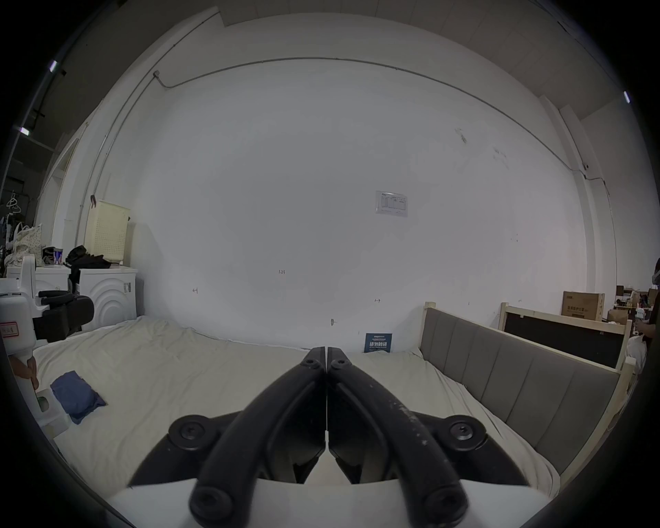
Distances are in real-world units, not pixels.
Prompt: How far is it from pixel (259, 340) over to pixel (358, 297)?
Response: 27.7 inches

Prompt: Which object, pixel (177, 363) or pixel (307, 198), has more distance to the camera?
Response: pixel (307, 198)

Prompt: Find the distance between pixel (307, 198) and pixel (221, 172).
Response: 27.7 inches

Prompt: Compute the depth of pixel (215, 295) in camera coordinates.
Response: 46.0 inches

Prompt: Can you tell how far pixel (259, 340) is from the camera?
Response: 45.8 inches

